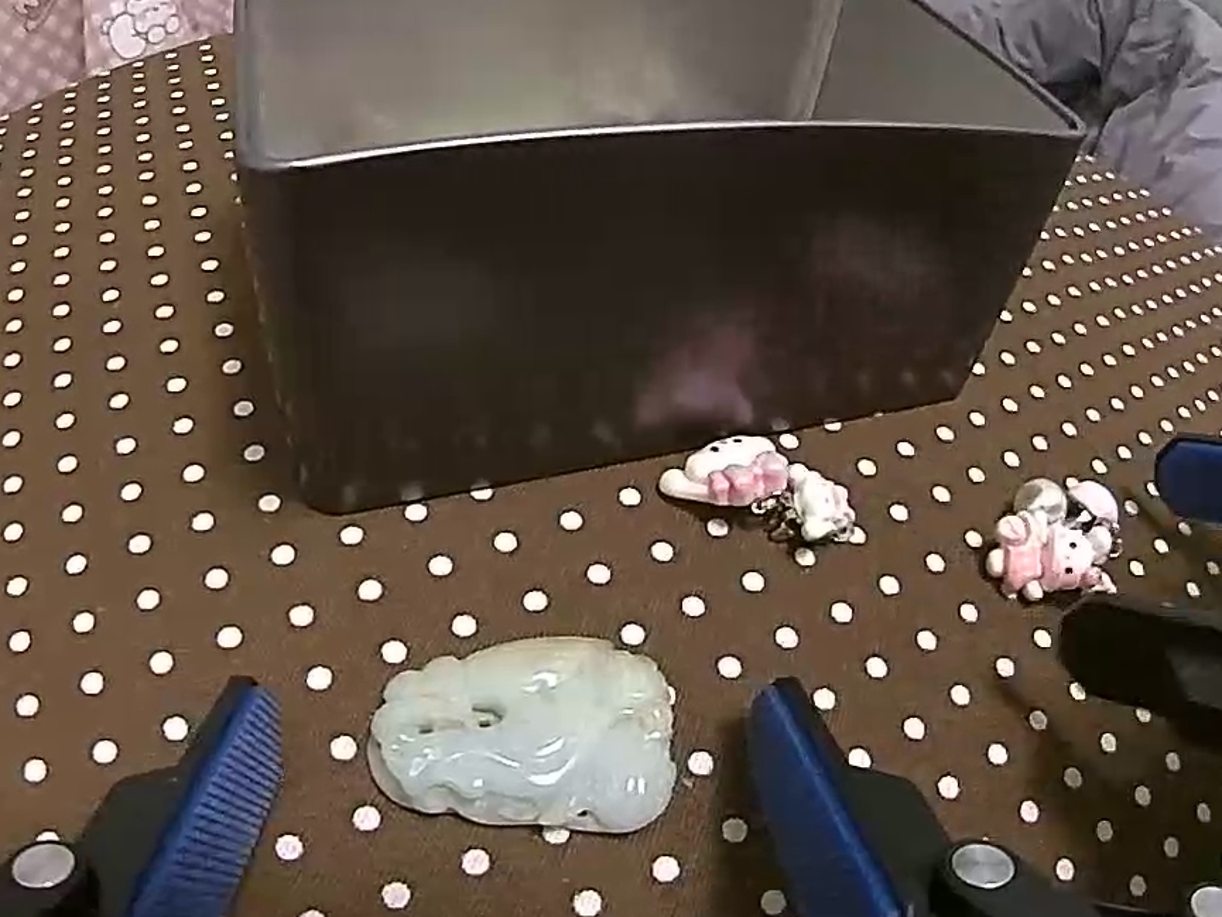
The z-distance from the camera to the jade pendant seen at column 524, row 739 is 11.7 centimetres.
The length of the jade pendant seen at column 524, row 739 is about 4.3 centimetres.
